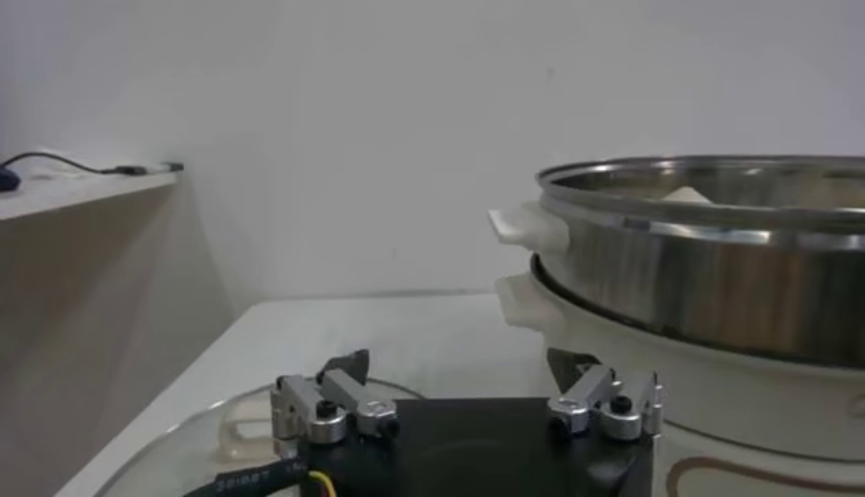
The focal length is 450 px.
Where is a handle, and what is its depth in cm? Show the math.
Location: (527, 227)
Edge pixels: (492, 227), (566, 227)
Apparent size = 566 - 492 = 74 px
Actual size ≈ 5.0 cm
Depth = focal length × actual size / apparent size = 450 × 5.0 / 74 = 30.4 cm
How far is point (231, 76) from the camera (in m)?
0.62
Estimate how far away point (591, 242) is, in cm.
26.2
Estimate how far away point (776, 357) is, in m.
0.21
